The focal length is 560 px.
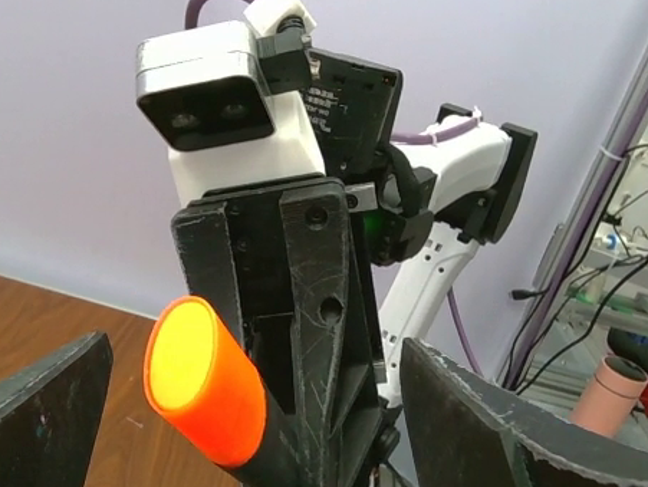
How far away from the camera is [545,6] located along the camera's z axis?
72.6cm

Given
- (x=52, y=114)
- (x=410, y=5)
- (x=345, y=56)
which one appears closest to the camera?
(x=345, y=56)

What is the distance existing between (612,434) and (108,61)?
3.053 ft

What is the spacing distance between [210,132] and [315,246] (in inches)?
2.30

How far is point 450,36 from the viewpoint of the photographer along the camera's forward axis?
0.75 meters

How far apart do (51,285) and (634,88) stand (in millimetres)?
937

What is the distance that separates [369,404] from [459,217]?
1.197 feet

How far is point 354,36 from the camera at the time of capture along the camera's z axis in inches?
29.77

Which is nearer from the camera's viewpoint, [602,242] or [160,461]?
[160,461]

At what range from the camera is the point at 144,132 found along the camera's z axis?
2.721 feet

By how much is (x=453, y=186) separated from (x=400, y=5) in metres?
0.38

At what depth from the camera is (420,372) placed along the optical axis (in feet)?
0.42

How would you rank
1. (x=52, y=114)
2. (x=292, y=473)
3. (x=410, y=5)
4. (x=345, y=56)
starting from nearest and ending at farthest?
1. (x=292, y=473)
2. (x=345, y=56)
3. (x=410, y=5)
4. (x=52, y=114)

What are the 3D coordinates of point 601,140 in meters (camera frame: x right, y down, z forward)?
(0.372, -0.139, 0.781)

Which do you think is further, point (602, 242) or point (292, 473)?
point (602, 242)

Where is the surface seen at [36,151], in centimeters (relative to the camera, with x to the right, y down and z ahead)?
(-45.4, -14.6, 85.4)

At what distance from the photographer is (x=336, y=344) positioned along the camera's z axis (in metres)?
0.19

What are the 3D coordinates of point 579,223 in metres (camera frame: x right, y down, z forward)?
(0.351, -0.027, 0.797)

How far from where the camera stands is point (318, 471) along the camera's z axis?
173mm

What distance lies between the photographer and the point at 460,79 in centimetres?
76.6

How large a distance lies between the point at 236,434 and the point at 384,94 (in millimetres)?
193

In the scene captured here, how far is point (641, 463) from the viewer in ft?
0.23

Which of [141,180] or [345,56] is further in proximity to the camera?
[141,180]
